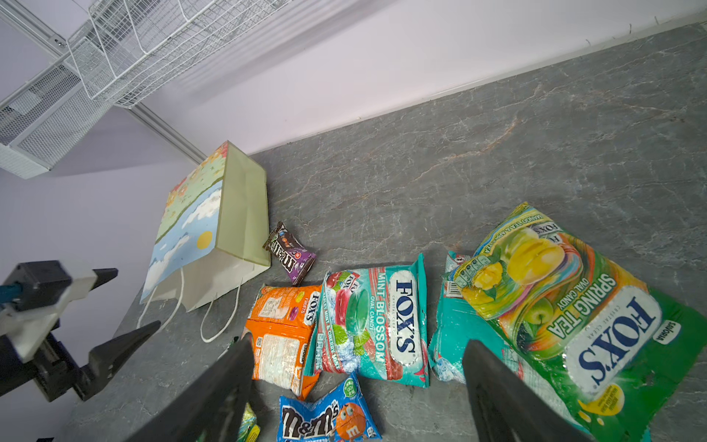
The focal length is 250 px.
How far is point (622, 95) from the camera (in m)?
0.328
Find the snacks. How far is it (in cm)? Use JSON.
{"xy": [378, 325], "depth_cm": 29.1}
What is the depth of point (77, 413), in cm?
51.7
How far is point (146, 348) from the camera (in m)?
0.518
